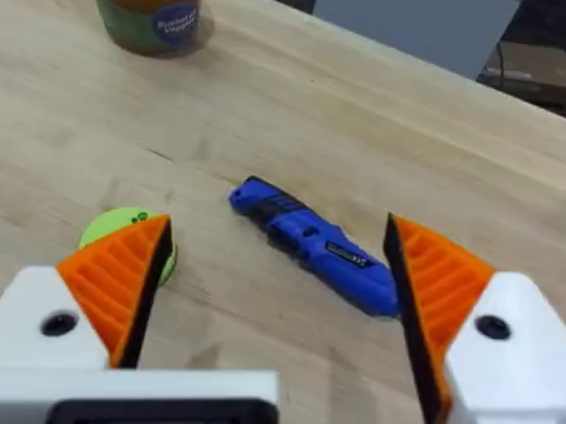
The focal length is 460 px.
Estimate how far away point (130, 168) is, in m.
0.501
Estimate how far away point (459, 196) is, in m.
0.557
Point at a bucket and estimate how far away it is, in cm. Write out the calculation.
Pixel: (151, 21)
Opposite edges: (100, 14), (199, 14)
Size in the image = 199 - 100 = 99 px
Real size ≈ 11.6 cm
Distance = focal length × real size / size in the image = 460 × 11.6 / 99 = 53.9 cm
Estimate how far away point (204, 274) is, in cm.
46.0
